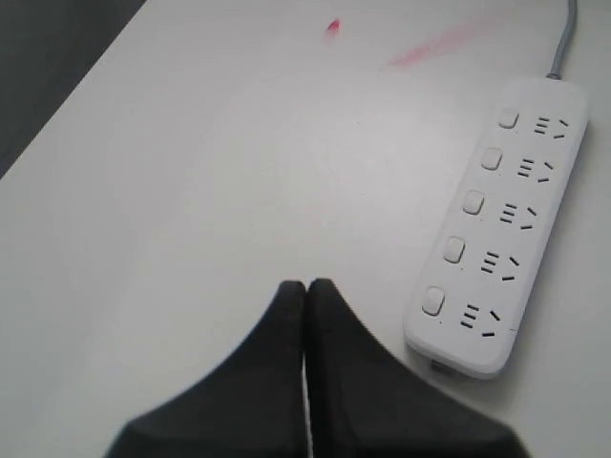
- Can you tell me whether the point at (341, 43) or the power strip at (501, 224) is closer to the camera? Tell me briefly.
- I'd say the power strip at (501, 224).
